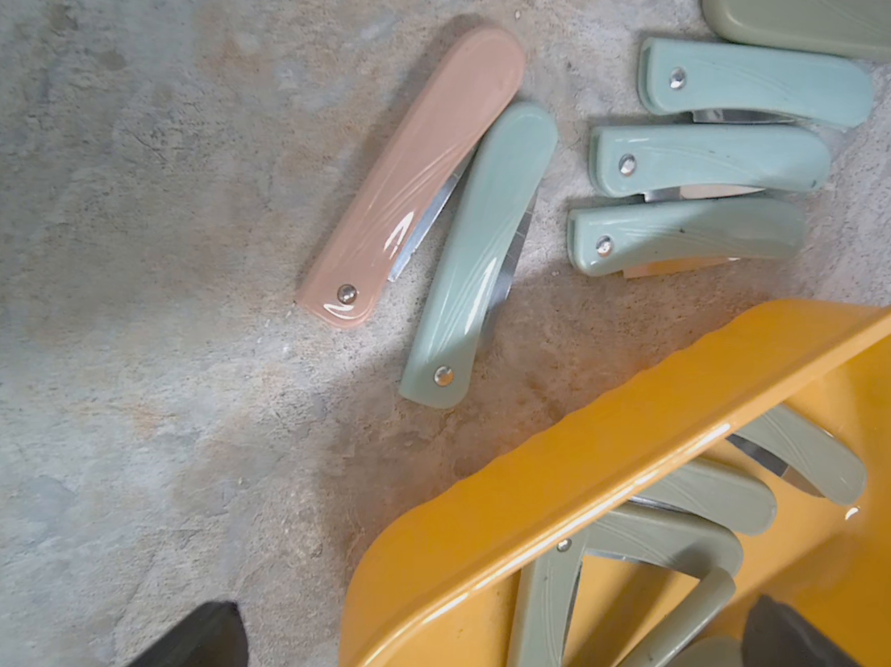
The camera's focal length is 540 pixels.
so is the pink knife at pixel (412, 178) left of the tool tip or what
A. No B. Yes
B
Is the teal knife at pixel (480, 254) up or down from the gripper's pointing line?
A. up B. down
A
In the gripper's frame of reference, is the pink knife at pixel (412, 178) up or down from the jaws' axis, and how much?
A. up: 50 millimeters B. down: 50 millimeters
A
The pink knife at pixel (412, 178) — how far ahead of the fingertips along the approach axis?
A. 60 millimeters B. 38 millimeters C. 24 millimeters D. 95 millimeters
D
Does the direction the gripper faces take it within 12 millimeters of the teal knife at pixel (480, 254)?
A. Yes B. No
B
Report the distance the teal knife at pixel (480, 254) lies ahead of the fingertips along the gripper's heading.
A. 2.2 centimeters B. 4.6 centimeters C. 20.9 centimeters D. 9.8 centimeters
D
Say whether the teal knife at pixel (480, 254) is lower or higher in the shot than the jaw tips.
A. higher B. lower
A
